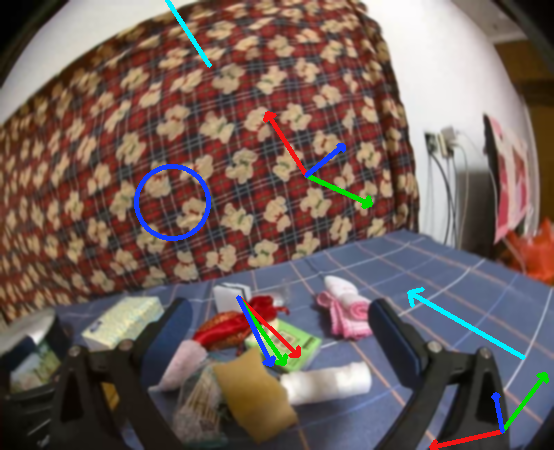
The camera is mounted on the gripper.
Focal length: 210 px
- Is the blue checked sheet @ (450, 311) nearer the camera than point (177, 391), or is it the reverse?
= point (177, 391)
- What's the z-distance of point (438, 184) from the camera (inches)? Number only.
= 22.9
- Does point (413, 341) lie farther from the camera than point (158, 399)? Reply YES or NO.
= NO
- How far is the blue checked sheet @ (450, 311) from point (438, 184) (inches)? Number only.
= 22.8
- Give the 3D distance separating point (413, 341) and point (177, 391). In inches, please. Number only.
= 9.2
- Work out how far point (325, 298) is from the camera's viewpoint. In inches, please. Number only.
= 11.0
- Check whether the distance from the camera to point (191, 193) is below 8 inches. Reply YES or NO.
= NO
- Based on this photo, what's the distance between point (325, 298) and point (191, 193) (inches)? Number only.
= 13.2
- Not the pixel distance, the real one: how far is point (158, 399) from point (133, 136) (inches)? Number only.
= 18.6
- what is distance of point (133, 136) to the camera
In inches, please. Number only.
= 13.4
